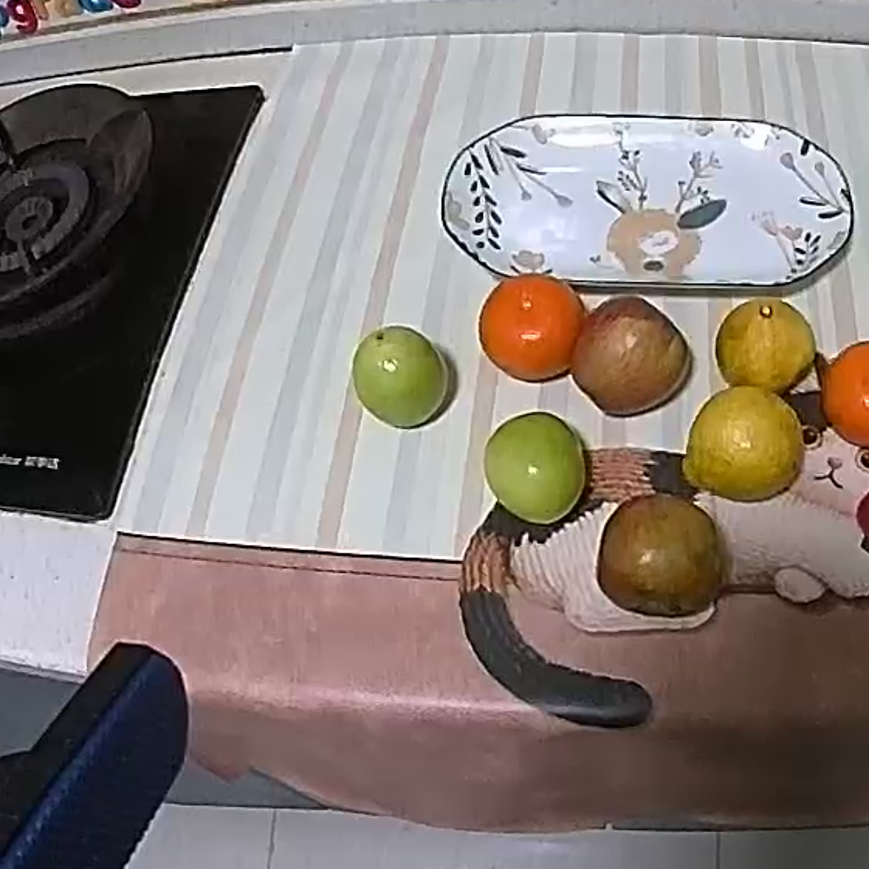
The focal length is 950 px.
(1) If this photo were flipped vertically, which side would the brown-green fruit at 659,555 be on, left or right?
Solution: right
(2) Pushing a blind up over this picture from the bottom, which disappears first: the brown-green fruit at 659,555 or the red apple?
Solution: the brown-green fruit
